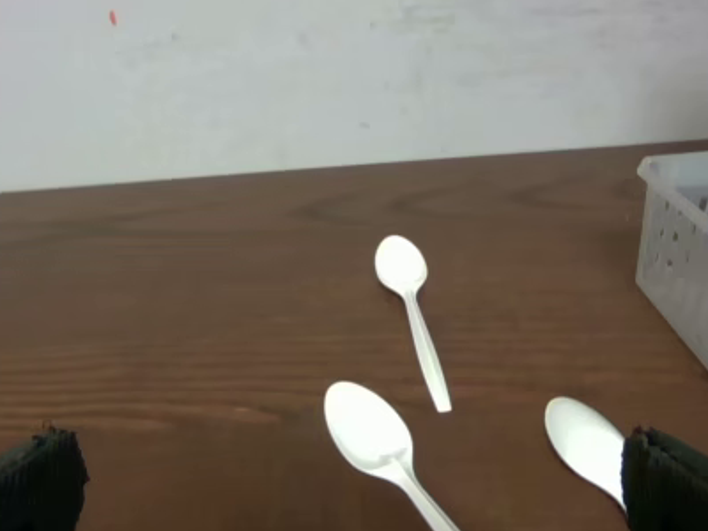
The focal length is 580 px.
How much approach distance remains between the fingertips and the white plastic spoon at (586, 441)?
~14.7 cm
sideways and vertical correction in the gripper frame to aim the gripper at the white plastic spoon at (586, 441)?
right 12.2 cm, then down 13.7 cm
